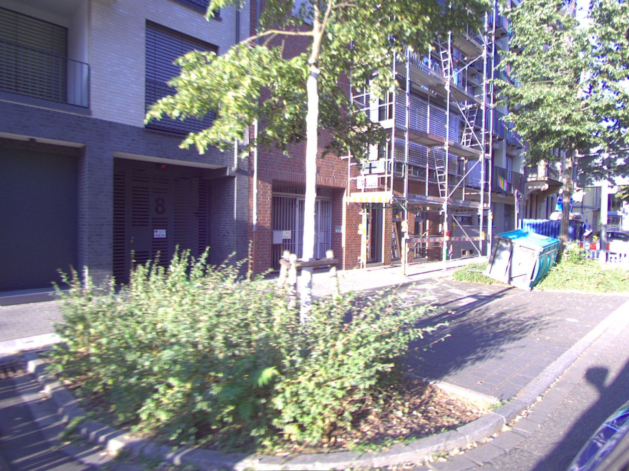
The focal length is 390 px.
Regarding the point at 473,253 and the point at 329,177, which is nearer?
the point at 329,177

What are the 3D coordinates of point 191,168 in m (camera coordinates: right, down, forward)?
(-3.29, -1.74, 10.30)

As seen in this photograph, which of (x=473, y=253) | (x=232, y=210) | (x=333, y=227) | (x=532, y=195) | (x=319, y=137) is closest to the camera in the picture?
(x=319, y=137)

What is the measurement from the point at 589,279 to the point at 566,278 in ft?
1.80

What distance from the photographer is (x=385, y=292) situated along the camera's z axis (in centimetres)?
882

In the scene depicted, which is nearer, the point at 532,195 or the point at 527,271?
the point at 527,271

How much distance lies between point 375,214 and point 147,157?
28.3ft

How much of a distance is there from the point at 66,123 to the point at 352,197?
7739mm

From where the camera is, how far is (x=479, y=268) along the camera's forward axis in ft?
37.5

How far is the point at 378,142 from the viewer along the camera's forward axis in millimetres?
5568

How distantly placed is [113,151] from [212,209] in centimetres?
322

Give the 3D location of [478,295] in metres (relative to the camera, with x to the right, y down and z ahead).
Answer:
(3.61, 1.28, 8.76)

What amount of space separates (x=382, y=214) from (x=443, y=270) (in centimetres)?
297

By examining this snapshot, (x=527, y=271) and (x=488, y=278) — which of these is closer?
(x=527, y=271)

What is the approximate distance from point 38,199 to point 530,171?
26631mm

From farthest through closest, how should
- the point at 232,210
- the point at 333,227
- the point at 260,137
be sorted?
the point at 333,227 → the point at 232,210 → the point at 260,137

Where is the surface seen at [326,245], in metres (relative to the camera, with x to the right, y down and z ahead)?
(0.39, 0.33, 13.44)

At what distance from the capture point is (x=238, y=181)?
985 centimetres

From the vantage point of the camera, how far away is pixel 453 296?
851cm

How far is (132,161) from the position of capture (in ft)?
29.9

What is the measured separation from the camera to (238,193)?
9874 mm

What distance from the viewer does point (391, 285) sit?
391 inches

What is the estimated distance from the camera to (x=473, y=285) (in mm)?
10251
